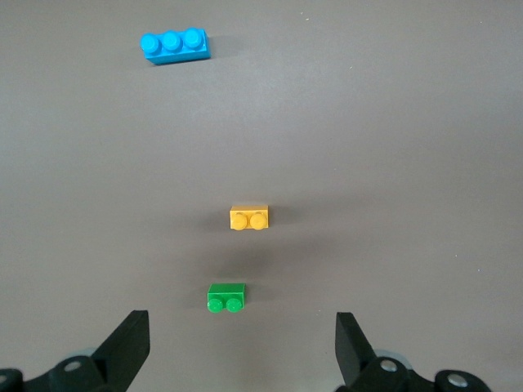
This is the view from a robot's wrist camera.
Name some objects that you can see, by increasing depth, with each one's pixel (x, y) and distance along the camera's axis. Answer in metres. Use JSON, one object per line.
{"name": "blue toy brick", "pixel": [190, 44], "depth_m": 0.457}
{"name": "yellow toy brick", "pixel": [241, 217], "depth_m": 0.507}
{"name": "green toy brick", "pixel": [230, 296], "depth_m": 0.542}

